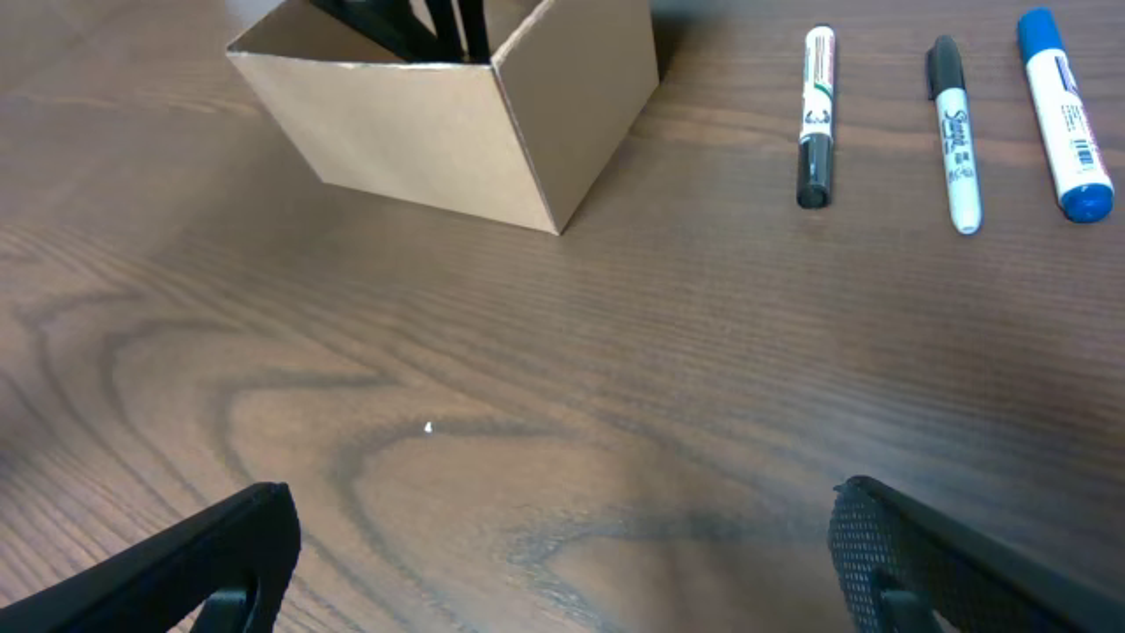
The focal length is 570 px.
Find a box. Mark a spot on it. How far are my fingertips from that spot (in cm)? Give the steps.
Where the fingertips would meet: at (556, 523), depth ≈ 9.5 cm
Box: at (482, 139), depth ≈ 26.0 cm
Forward = object depth - fingertip depth = 26.0 - 9.5 = 16.5 cm
Right of the fingertips ≈ -3.4 cm
Down from the fingertips ≈ -11.4 cm
Total distance = √(forward² + right² + down²) = √(16.5² + (-3.4)² + (-11.4)²) = 20.3 cm
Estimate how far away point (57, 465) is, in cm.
29.8
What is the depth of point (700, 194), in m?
0.290
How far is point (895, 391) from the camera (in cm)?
20.5
